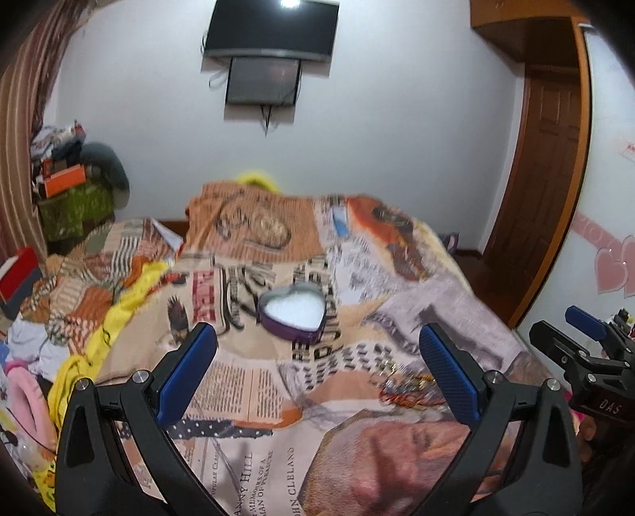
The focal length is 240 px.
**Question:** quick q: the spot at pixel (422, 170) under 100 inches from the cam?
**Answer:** Yes

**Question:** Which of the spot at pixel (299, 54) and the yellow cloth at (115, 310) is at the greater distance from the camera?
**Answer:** The spot at pixel (299, 54)

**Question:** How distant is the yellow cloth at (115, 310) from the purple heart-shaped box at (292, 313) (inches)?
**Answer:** 13.6 inches

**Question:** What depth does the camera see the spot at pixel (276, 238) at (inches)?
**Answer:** 25.9 inches

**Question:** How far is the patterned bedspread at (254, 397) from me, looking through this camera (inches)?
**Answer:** 9.0 inches

